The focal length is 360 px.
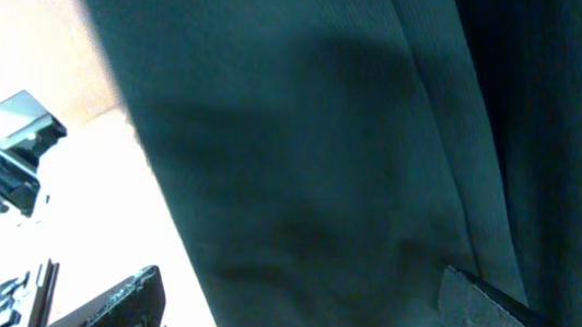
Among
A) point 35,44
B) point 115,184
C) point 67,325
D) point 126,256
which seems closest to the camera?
point 67,325

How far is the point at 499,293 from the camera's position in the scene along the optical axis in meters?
0.074

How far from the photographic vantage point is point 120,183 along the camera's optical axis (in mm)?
590

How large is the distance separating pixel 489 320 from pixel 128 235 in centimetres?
50.6

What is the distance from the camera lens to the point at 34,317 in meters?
0.446

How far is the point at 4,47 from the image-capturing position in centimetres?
63.2

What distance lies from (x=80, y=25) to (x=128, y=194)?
1.103 ft

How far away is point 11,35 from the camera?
62.3 cm

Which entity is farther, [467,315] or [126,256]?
[126,256]

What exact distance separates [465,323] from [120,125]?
0.754 metres

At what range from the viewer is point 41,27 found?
632mm

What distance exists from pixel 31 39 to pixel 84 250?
1.307 feet

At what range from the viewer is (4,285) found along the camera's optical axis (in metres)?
0.510

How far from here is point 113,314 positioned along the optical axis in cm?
7.2

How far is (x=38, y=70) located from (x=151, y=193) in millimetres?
365

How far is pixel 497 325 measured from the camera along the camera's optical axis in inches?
2.70

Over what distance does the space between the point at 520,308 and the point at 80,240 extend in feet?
1.930

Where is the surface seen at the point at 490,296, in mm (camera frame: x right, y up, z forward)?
(42, -28, 72)

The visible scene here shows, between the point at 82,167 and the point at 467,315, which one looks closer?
the point at 467,315

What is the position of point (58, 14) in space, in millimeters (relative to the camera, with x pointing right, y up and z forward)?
(-404, 259, 628)

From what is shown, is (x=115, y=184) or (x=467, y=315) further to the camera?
(x=115, y=184)

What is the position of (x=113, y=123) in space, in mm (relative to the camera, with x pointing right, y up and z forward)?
(-362, 83, 739)

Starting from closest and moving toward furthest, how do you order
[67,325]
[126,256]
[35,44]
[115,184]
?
[67,325], [126,256], [115,184], [35,44]
